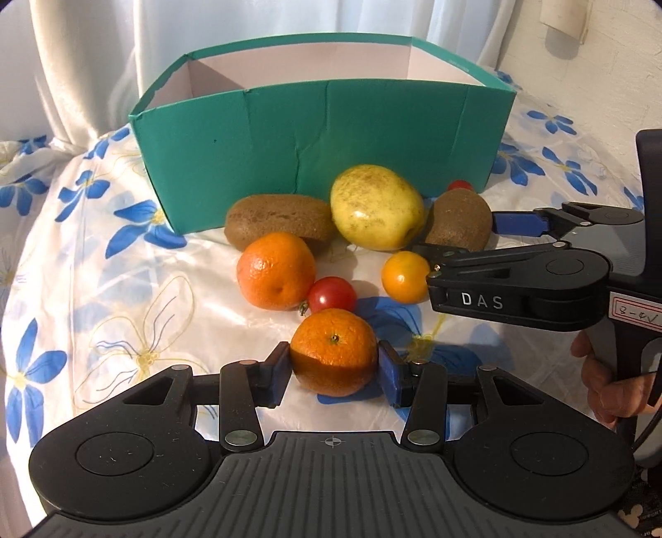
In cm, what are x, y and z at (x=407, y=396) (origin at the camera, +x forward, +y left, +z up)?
(9.6, -2.6, -4.1)

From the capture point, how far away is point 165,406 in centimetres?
6.8

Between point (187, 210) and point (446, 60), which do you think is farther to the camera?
point (446, 60)

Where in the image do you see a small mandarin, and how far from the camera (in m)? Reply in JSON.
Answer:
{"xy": [334, 352], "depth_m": 0.128}

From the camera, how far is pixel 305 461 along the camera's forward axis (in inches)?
2.13

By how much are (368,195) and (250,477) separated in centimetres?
16.3

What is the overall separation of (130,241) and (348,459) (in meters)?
0.246

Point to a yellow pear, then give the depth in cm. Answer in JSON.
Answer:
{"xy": [377, 207], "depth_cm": 17.9}

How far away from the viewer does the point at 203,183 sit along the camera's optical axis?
0.196 meters

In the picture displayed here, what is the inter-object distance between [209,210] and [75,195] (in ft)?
0.750

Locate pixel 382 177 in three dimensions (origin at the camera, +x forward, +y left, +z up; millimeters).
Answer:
(183, -32, 59)

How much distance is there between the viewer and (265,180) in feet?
0.679

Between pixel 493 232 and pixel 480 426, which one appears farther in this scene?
pixel 493 232

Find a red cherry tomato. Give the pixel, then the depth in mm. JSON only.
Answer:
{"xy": [331, 294], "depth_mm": 171}

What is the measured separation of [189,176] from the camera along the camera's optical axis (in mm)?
188

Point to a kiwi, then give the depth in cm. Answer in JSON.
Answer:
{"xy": [277, 217], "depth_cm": 19.3}

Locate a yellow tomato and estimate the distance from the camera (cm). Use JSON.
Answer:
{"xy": [404, 277], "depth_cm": 17.7}

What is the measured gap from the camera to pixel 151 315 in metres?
0.183

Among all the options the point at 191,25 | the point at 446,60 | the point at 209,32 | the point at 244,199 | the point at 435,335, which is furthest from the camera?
the point at 209,32

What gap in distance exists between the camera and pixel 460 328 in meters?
0.180

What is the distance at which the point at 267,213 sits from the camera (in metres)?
0.195

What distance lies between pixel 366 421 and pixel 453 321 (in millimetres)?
83
